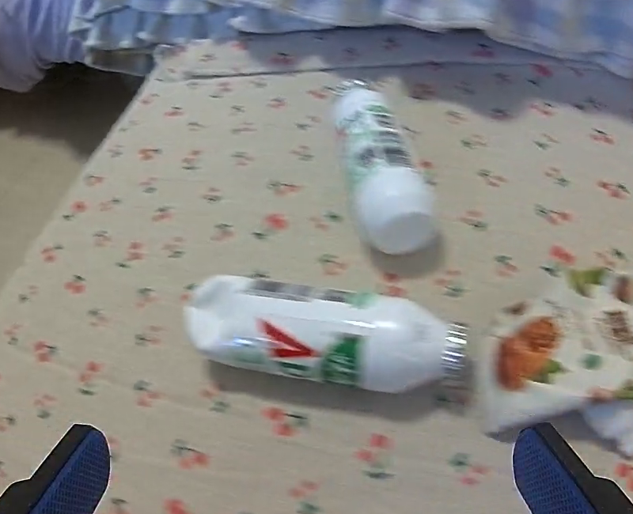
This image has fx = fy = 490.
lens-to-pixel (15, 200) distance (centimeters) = 88.6
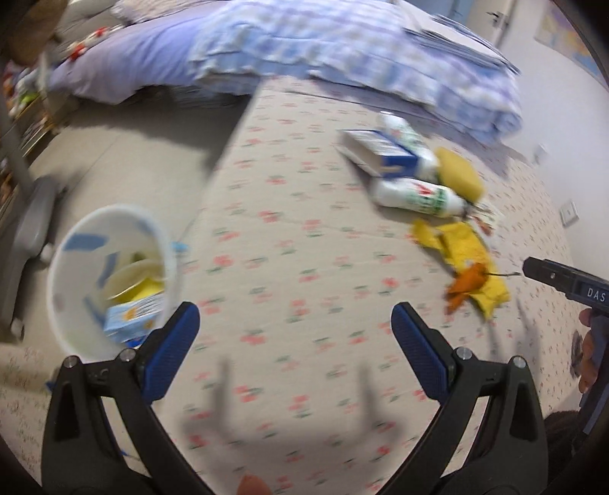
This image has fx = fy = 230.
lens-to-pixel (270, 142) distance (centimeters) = 26.6
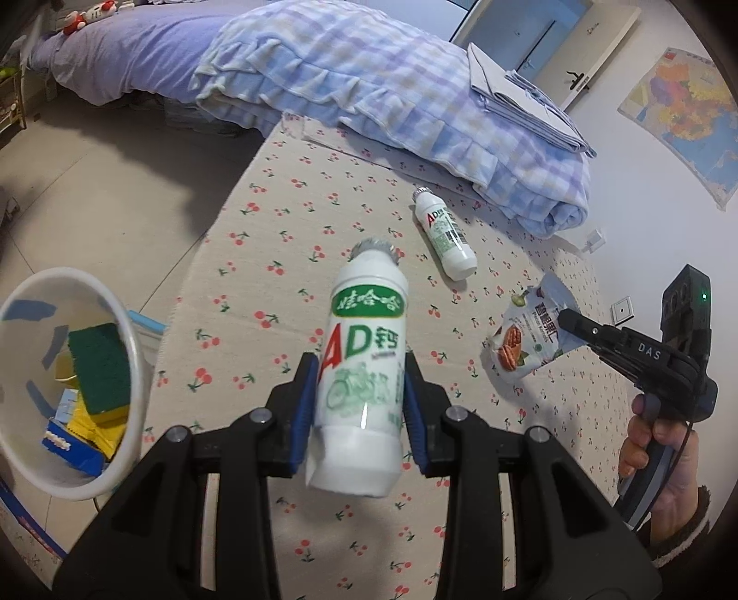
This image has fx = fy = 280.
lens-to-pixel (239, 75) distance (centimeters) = 30.8
